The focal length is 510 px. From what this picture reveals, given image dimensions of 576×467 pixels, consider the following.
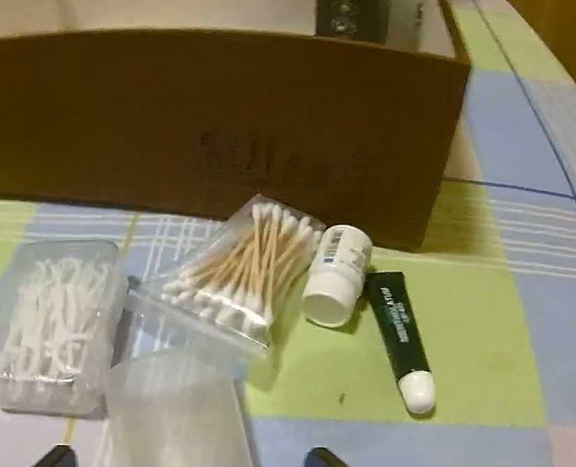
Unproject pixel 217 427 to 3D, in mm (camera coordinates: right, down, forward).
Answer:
(-27, 77, 197)

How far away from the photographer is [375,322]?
25.1 cm

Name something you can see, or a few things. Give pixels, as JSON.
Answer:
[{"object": "clear plastic cup", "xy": [183, 448]}]

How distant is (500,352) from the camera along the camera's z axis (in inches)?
9.55

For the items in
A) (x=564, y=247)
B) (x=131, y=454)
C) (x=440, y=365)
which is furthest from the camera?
(x=564, y=247)

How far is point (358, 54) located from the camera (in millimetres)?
209

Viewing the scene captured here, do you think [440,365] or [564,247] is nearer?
[440,365]

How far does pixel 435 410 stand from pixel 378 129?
0.420 feet

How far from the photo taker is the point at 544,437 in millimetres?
210

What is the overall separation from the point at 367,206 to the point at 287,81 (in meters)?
0.08

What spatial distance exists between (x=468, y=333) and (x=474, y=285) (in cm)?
3.3

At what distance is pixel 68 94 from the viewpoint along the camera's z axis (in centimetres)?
24.3

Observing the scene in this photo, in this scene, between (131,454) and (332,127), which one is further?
(332,127)

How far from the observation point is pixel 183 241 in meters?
0.28

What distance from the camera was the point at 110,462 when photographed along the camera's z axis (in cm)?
19.1

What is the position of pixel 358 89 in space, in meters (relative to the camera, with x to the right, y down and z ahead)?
(0.032, -0.063, 0.222)

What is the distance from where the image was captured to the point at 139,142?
261mm

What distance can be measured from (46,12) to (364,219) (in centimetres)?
36.1
